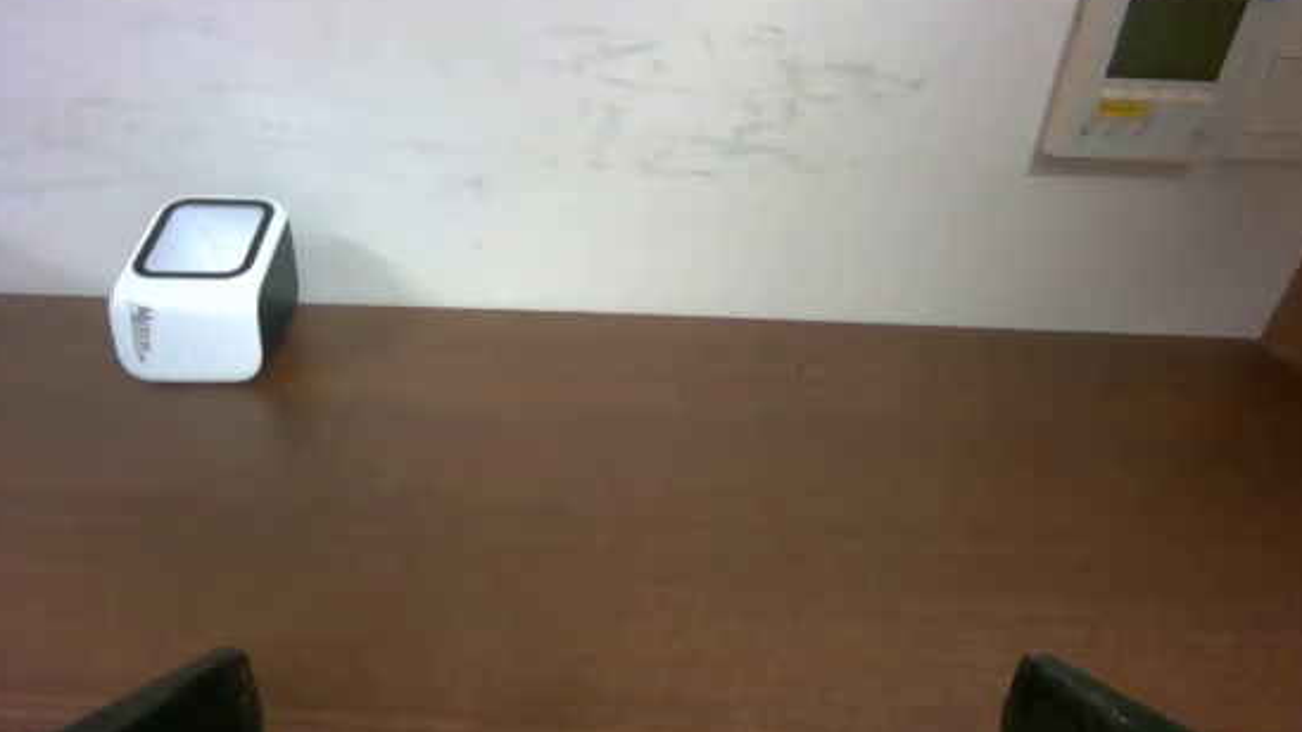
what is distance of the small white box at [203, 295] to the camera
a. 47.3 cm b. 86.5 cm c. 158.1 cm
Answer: a
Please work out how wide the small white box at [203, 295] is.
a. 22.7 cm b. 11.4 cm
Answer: b
